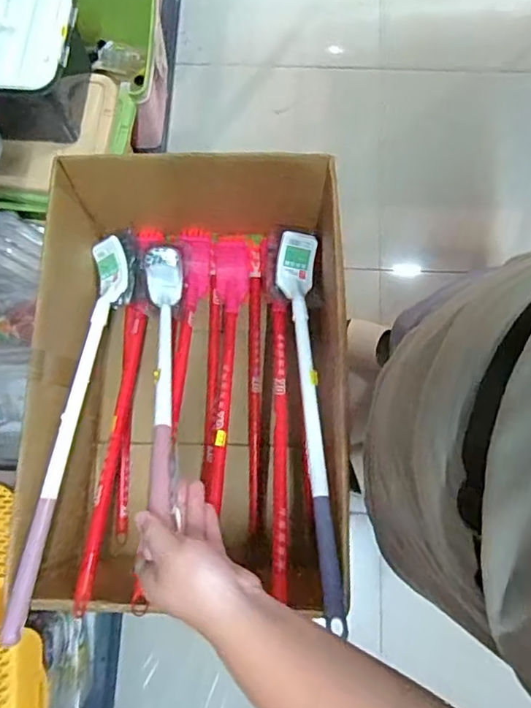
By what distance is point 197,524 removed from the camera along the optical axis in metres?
0.54

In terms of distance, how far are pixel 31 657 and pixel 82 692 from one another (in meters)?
0.12

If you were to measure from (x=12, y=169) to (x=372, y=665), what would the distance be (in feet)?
3.34

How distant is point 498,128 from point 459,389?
1.55 metres

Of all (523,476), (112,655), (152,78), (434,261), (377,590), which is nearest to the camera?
(523,476)

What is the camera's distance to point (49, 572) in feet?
2.58

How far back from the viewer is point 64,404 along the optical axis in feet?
2.51

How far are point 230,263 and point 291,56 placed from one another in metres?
1.21

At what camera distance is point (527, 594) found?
28.9cm

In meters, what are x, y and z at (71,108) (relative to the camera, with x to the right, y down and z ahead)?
(-0.369, -0.472, 1.049)

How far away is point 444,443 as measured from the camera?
1.217 ft

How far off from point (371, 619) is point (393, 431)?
0.897ft

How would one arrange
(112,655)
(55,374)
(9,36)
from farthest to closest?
(112,655), (9,36), (55,374)

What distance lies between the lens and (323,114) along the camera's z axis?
5.195 feet

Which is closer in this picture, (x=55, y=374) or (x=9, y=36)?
(x=55, y=374)

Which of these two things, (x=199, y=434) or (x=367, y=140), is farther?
(x=367, y=140)

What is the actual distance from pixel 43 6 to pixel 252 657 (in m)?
1.00

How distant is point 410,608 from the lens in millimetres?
652

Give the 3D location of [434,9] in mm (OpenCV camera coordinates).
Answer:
(520, -1065, 1645)

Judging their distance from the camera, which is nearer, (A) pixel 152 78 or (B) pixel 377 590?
(B) pixel 377 590

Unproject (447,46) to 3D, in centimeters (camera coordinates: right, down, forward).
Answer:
(56.8, -96.4, 167.5)

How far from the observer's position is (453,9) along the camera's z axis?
5.358 feet

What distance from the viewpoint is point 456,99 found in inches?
64.22
